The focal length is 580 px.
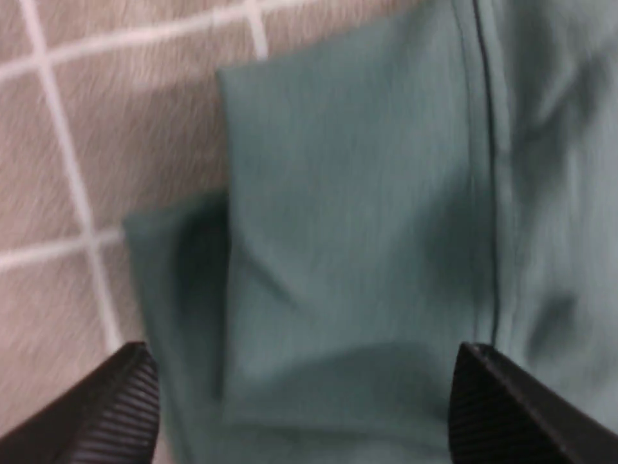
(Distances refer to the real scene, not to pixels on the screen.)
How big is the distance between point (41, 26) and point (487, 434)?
12.0 centimetres

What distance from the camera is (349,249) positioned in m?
0.13

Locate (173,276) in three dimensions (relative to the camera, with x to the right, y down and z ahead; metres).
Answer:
(-0.030, 0.010, 0.129)

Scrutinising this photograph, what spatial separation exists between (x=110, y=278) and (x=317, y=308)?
4.6cm

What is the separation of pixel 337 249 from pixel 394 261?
0.043 ft

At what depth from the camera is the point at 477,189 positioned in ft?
0.42

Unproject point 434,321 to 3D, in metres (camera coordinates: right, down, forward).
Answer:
(0.028, 0.020, 0.130)

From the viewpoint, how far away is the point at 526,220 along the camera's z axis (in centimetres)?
12.7

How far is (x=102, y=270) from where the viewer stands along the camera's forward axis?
0.419 feet

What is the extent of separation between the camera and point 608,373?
0.424ft

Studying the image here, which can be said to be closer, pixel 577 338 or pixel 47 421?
pixel 47 421

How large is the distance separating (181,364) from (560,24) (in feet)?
0.36

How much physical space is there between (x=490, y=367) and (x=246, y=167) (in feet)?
0.21

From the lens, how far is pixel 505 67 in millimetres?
128

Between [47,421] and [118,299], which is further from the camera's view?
[118,299]

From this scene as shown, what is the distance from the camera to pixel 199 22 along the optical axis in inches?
4.90

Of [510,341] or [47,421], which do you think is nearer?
[47,421]

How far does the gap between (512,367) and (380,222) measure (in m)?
0.04

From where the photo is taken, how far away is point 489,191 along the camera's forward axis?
128 mm

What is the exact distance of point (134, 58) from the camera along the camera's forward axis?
0.409 ft

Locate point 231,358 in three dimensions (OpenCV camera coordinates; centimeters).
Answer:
(-1.7, 2.8, 12.8)
